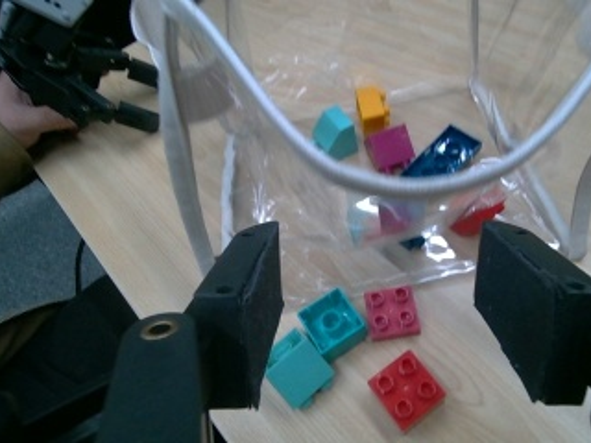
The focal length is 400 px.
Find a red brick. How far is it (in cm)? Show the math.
Pixel: (407, 388)
Opposite edges: (385, 407), (428, 373)
Size in pixels = √((428 − 385)² + (407 − 373)²) = 55 px
Physical size ≈ 3.0 cm
Depth = focal length × physical size / size in pixels = 400 × 3.0 / 55 = 21.8 cm
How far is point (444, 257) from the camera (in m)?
0.283
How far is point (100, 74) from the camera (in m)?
0.425
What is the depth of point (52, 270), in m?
1.133
